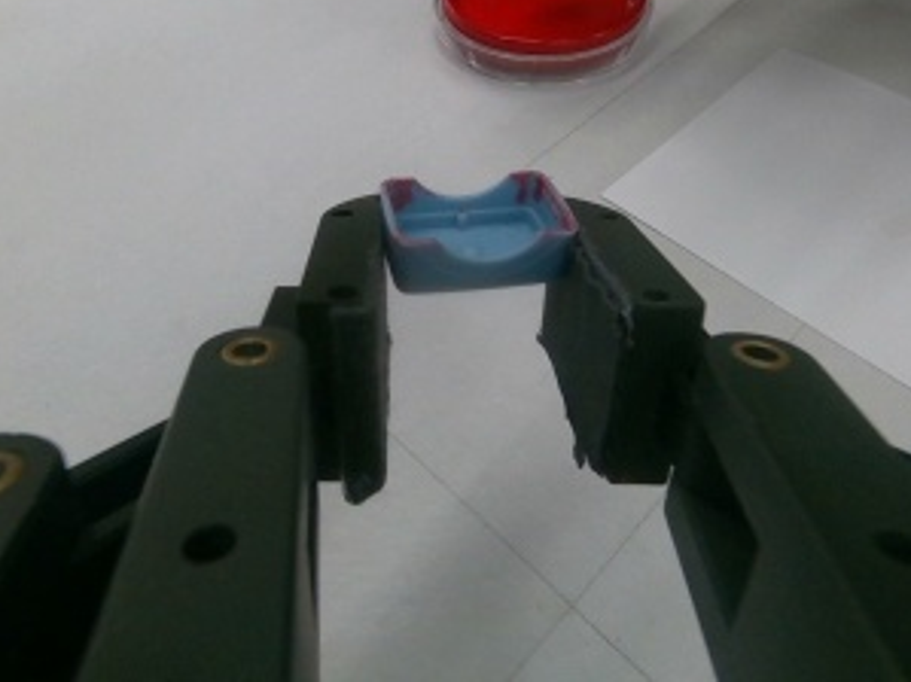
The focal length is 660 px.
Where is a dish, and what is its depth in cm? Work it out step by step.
Location: (546, 4)
Opposite edges: (440, 13), (647, 13)
Size in the image = 647 - 440 = 207 px
True size ≈ 7.4 cm
Depth = focal length · true size / size in the image = 660 · 7.4 / 207 = 23.6 cm
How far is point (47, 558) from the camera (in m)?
0.055
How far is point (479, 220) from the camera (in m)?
0.087
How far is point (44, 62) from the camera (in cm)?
26.2
